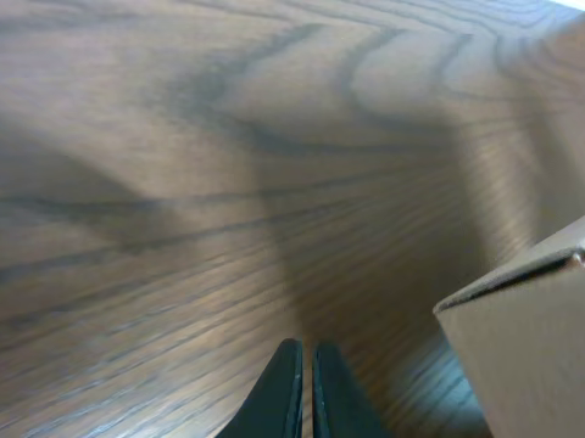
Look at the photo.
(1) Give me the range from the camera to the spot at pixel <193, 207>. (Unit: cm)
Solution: 15.0 centimeters
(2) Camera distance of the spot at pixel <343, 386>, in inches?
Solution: 2.7 inches
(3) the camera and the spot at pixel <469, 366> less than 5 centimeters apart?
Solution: no
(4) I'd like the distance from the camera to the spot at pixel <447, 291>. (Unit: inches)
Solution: 9.4 inches
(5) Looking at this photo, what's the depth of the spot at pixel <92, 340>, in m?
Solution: 0.120 meters
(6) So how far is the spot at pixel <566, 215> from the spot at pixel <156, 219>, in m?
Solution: 0.420 meters
